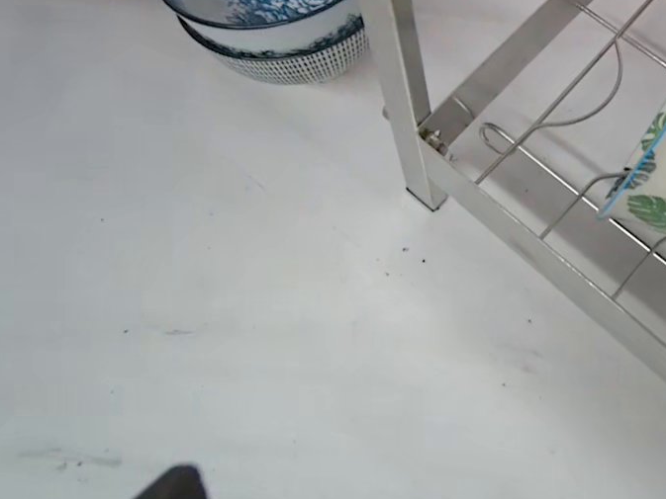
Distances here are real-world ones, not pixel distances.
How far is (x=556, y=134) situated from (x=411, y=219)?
8.7cm

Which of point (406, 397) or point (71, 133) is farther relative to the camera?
point (71, 133)

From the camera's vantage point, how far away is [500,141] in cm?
33.8

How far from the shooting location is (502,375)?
293 mm

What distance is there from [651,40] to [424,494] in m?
0.250

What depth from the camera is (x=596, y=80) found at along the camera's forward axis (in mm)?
338

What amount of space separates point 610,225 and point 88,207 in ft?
0.858

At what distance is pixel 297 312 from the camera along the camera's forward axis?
1.087ft

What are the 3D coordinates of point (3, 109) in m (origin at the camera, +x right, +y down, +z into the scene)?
(-0.171, -0.077, 0.427)

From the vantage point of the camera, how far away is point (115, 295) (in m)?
0.360

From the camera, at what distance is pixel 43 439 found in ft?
1.120

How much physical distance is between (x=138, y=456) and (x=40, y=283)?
98 mm

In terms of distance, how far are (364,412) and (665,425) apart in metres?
0.128

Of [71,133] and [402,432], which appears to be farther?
[71,133]

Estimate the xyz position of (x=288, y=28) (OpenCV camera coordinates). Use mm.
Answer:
(-18, -92, 302)

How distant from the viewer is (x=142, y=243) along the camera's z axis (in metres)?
0.367

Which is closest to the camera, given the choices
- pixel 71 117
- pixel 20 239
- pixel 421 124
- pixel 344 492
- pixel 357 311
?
pixel 421 124

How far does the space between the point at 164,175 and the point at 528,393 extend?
214 millimetres

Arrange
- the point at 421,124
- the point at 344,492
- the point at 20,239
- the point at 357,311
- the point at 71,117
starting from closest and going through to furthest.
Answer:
the point at 421,124 → the point at 344,492 → the point at 357,311 → the point at 20,239 → the point at 71,117

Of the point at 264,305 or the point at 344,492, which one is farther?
the point at 264,305

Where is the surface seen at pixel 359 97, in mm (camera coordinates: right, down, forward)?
(16, -79, 371)

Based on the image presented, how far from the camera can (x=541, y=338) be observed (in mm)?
293

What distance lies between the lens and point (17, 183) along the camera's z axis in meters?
0.402
